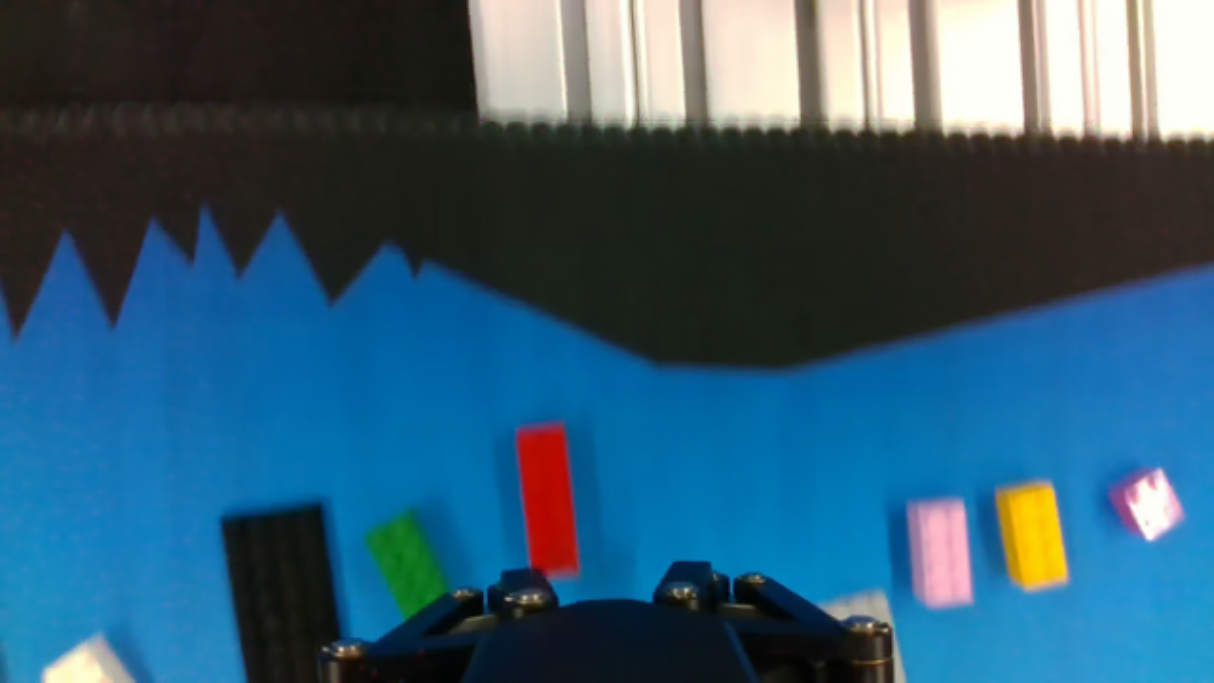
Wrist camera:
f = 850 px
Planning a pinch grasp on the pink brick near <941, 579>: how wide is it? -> around 0.8 in
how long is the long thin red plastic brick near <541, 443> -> around 2.0 in
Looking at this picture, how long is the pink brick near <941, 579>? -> around 1.4 in
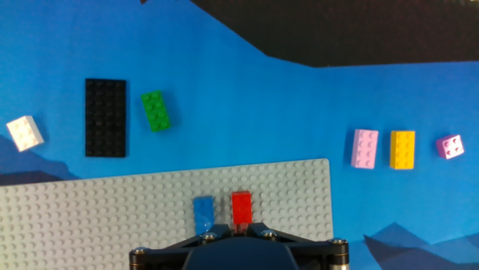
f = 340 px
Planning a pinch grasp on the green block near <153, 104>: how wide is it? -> around 0.6 in
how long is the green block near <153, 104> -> around 1.2 in
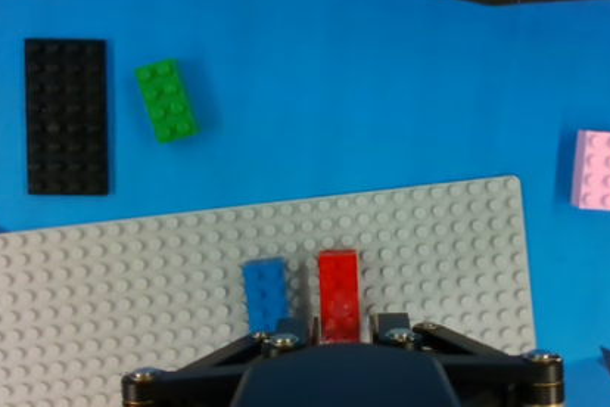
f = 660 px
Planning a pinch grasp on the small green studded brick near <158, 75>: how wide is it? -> around 0.7 in
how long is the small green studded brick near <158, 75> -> around 1.2 in
